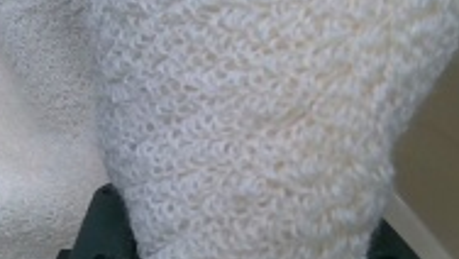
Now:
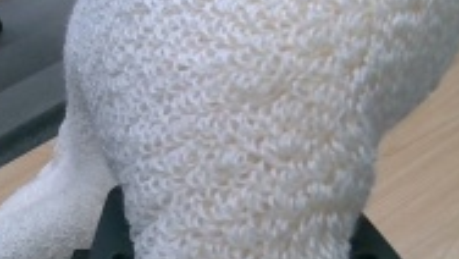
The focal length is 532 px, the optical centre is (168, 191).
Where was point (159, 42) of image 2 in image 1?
moved
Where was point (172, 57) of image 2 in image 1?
moved
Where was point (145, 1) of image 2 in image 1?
moved
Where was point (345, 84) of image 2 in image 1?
moved
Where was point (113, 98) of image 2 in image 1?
moved
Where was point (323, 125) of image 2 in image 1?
moved
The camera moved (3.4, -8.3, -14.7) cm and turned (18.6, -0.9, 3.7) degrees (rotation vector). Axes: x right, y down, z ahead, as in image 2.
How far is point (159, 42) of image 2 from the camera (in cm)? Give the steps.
Same point in image 1: it moved, so can't triangulate
Estimated depth ~ 8.4 cm
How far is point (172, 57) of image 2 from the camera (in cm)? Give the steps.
Same point in image 1: it moved, so can't triangulate
Estimated depth ~ 8.2 cm
